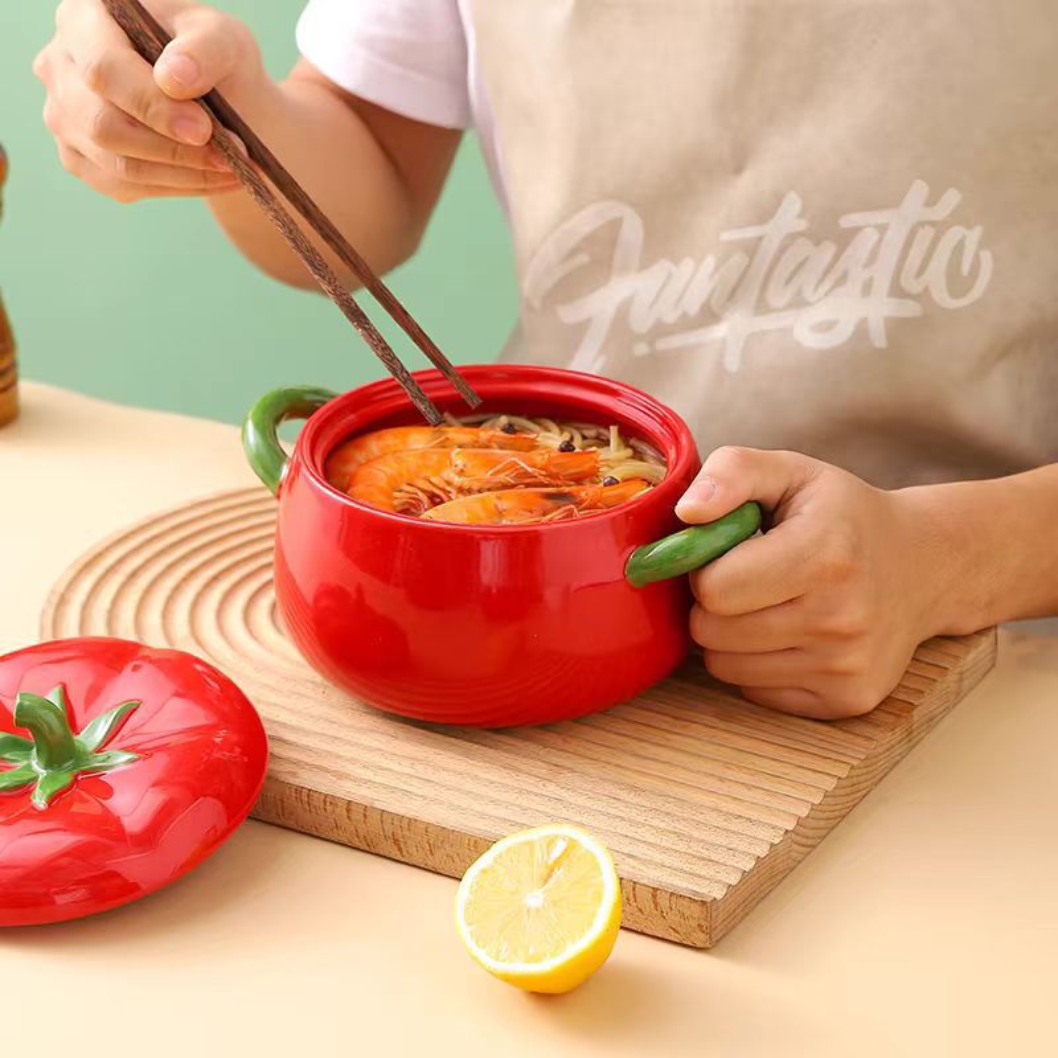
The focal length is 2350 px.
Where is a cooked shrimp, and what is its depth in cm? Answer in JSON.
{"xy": [462, 475], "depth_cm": 86.2}
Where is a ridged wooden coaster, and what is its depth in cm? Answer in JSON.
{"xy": [479, 787], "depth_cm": 82.4}
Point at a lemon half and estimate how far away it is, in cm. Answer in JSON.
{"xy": [541, 907], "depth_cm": 74.8}
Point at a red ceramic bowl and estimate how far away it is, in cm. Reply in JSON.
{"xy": [474, 577], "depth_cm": 81.5}
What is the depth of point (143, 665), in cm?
83.5
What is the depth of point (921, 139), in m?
1.005
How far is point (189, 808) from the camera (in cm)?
77.5
